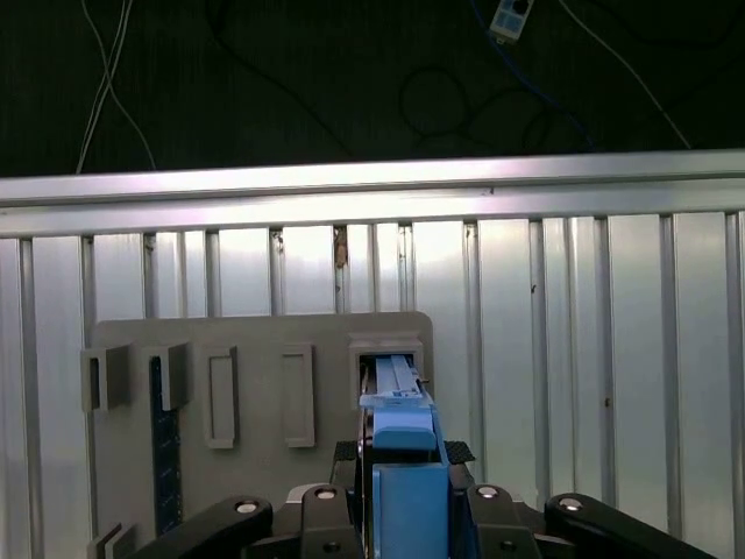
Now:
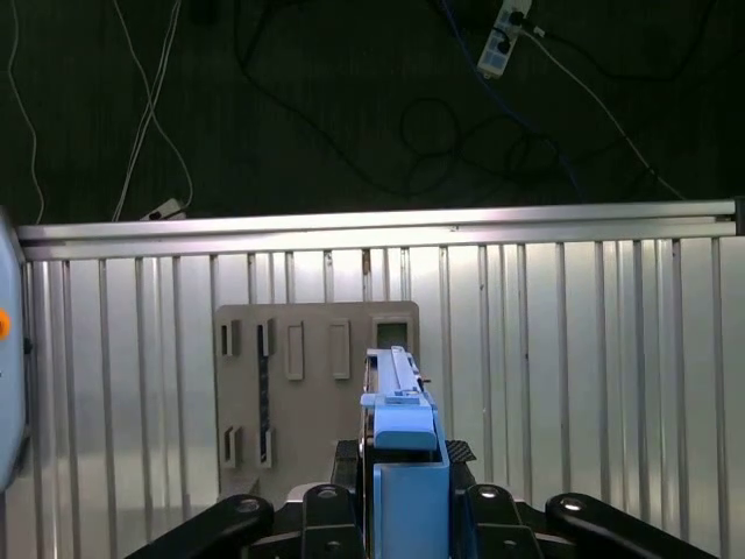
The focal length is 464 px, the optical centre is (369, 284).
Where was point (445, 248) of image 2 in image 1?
[472, 224]
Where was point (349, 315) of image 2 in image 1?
[313, 337]
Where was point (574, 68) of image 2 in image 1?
[602, 31]
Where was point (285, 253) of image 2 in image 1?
[206, 232]
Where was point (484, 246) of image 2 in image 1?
[539, 220]
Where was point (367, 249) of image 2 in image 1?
[342, 225]
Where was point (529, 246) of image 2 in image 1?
[613, 220]
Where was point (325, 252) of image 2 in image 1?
[272, 230]
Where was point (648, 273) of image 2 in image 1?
out of view
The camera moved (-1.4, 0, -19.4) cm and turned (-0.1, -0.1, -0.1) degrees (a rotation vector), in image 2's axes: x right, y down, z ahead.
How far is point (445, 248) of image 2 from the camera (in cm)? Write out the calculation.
Match in image 1: (472, 224)
Lens distortion: small
Corrected for the turn = (472, 224) rotated by (0.1, 0.1, 0.1) degrees = (473, 223)
Parallax in x = 473 - 445 = 28 px
Pixels from centre = 473 - 369 = 104 px
Depth = (focal length · move right - pixels from centre · move ahead) / parallax = (464 · (-1.4) - 104 · (-19.4)) / 28 = (-649.6 - (-2017.6)) / 28 = 1368 / 28 = 48.9 cm
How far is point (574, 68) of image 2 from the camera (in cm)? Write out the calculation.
Match in image 1: (602, 31)
Lens distortion: small
Corrected for the turn = (602, 31) rotated by (0.1, 0.1, 0.1) degrees = (604, 30)
Parallax in y = 30 - 68 = -38 px
Pixels from centre = 30 - 284 = -254 px
Depth = (focal length · move down - pixels from centre · move ahead) / parallax = (464 · 0 - (-254) · (-19.4)) / (-38) = (0 - 4927.6) / (-38) = -4927.6 / (-38) = 129.7 cm
